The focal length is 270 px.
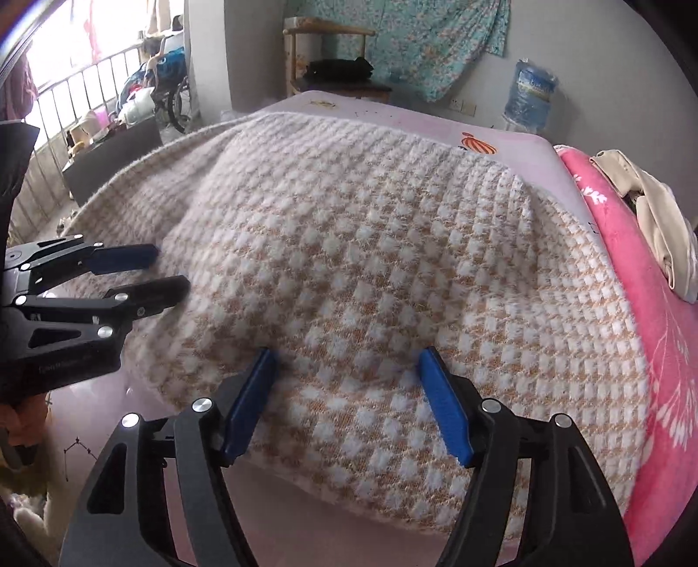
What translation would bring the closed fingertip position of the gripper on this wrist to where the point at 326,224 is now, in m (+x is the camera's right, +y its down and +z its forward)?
(-0.011, -0.068, 0.001)

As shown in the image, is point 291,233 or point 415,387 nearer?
point 415,387

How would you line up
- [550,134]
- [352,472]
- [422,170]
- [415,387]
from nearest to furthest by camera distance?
1. [352,472]
2. [415,387]
3. [422,170]
4. [550,134]

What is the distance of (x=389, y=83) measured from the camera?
49.04 inches

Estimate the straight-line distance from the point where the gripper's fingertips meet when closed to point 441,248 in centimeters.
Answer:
7.6

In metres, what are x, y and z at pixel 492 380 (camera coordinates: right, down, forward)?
(0.066, 0.041, 0.103)

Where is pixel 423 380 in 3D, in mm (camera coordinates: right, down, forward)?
(32, 38, 104)

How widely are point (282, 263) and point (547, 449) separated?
5.02 inches

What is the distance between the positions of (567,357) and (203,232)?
0.745ft

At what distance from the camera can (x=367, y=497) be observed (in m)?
0.080

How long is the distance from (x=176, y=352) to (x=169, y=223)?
0.359ft

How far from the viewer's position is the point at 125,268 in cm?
14.0

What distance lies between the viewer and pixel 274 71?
47.43 inches

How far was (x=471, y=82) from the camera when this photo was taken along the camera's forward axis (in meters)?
1.117

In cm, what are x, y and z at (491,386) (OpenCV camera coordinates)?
(6.5, 4.3, 10.2)

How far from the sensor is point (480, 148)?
35.8 centimetres

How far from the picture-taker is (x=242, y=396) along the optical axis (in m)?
0.076

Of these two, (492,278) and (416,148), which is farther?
(416,148)

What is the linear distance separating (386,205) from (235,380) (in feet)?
0.373

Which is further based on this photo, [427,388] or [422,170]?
[422,170]

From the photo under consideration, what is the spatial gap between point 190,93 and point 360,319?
6.339ft

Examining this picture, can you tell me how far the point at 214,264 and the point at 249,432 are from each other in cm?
8.9

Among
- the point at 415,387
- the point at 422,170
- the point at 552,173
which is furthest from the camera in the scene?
the point at 552,173

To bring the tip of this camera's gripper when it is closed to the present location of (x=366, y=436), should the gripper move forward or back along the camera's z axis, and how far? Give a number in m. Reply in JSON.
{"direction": "back", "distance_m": 0.037}

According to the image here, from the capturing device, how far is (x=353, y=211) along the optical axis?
136 millimetres

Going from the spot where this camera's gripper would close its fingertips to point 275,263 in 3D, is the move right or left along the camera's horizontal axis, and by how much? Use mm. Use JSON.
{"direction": "left", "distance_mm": 34}

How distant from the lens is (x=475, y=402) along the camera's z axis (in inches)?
2.91
